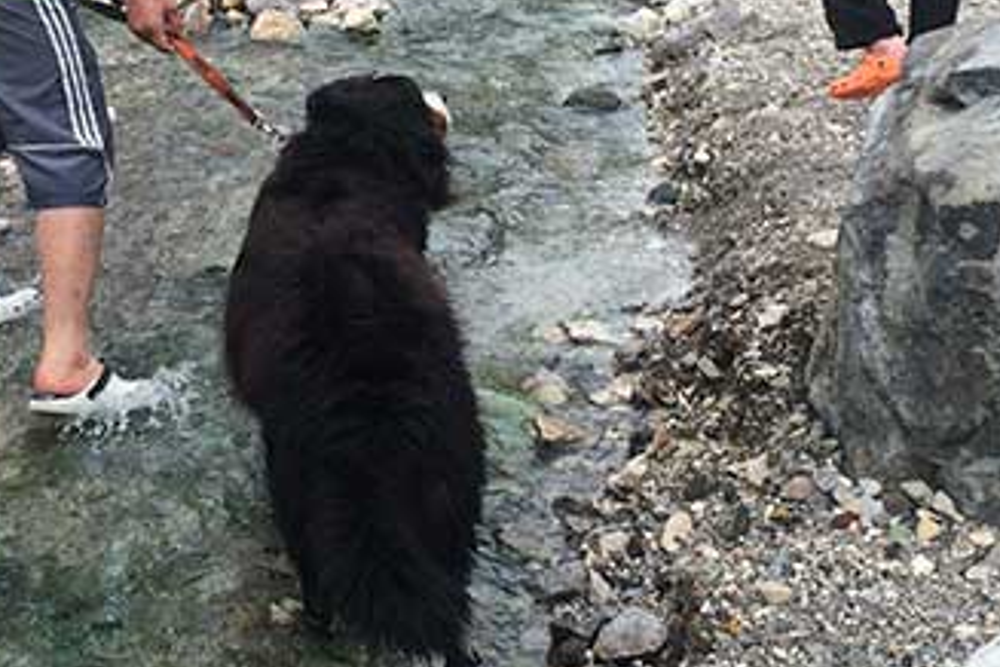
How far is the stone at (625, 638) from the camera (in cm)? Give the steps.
Edge pixels: (595, 636), (669, 636)
Real size ≈ 15.3 cm
Size in pixels = 669 - 595 = 74 px
Focal length ≈ 1530 px
Depth = focal length · real size / size in pixels = 1530 · 15.3 / 74 = 316.3 cm
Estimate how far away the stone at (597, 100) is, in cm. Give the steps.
Edge pixels: (561, 104), (625, 104)
Real size ≈ 27.6 cm
Size in pixels = 625 - 561 = 64 px
Depth = focal length · real size / size in pixels = 1530 · 27.6 / 64 = 659.8 cm
